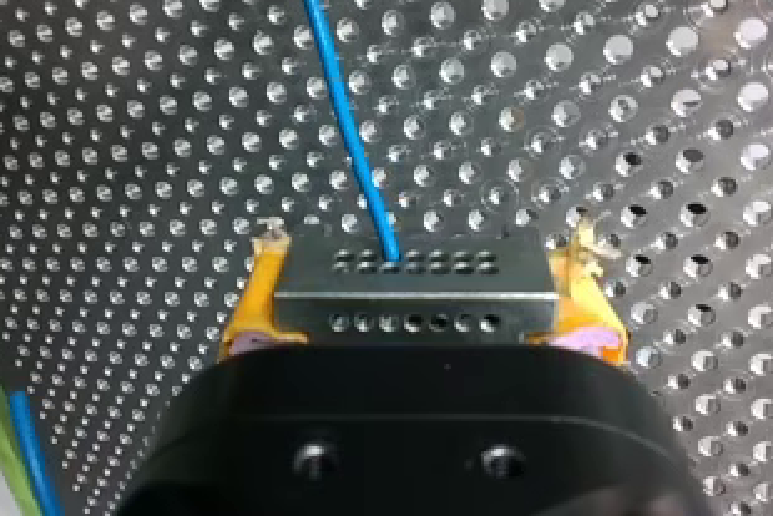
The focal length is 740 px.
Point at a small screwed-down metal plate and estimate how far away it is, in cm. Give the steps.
Location: (467, 292)
Edge pixels: (277, 290), (554, 287)
Span in the image = sqrt((554 - 277)^2 + (290 - 287)^2) = 277 px
Physical span: about 4.1 cm
Distance = focal length * physical span / span in the image = 740 * 4.1 / 277 = 11.0 cm
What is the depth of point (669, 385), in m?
0.294
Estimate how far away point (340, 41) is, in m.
0.290
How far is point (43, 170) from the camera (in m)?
0.393
